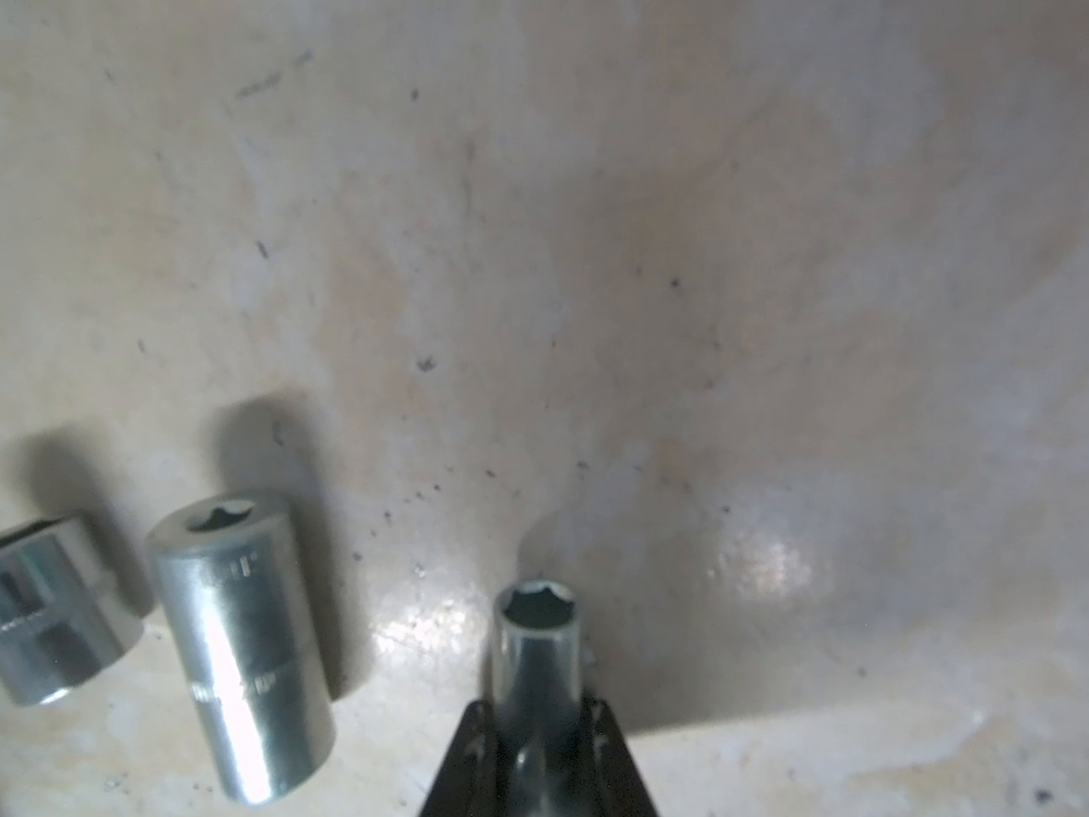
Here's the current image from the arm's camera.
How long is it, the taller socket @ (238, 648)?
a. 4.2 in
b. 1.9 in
b
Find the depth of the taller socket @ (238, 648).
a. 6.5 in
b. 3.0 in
b
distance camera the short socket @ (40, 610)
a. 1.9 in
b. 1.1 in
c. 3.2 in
c
